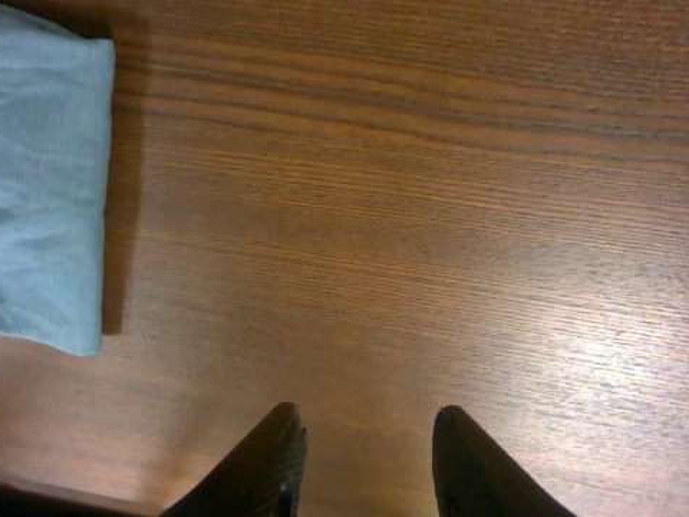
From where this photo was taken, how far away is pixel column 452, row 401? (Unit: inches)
11
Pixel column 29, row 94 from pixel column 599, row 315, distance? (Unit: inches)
12
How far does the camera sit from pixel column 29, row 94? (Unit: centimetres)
24
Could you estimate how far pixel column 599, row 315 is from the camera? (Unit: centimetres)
23
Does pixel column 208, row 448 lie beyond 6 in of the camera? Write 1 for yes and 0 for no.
1
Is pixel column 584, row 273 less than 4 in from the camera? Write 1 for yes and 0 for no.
0
